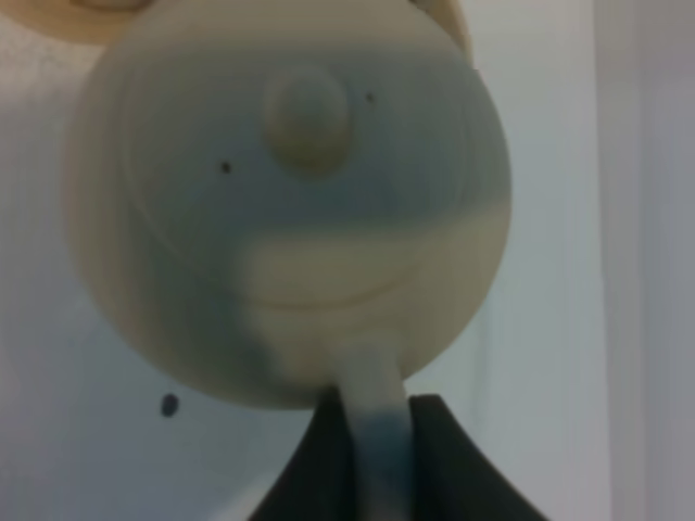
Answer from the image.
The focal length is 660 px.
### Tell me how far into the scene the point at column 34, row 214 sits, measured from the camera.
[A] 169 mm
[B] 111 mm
A

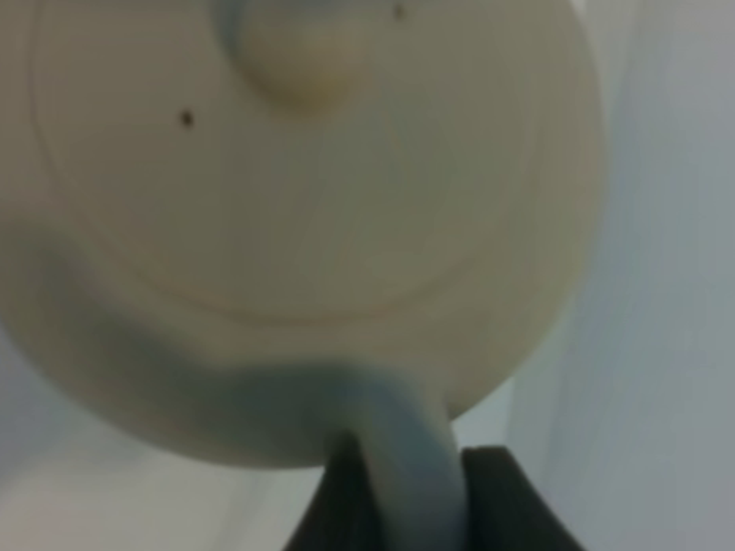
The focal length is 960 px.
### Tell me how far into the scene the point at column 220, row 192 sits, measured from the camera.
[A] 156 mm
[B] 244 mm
A

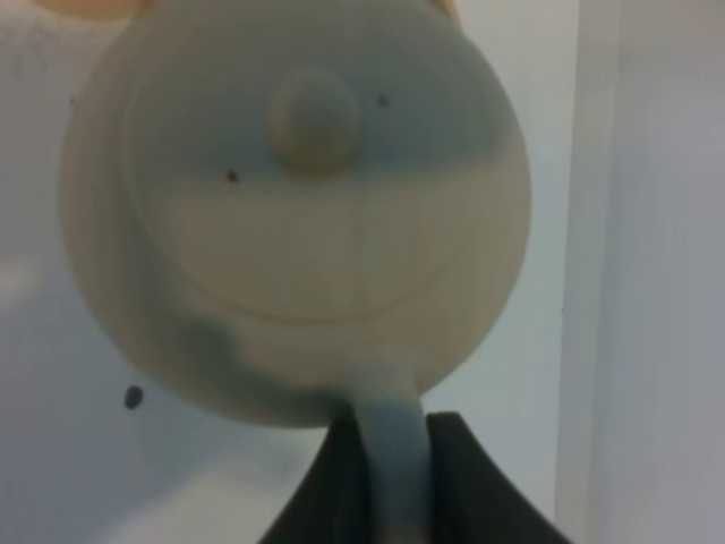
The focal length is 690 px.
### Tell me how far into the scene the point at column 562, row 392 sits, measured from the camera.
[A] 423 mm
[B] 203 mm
A

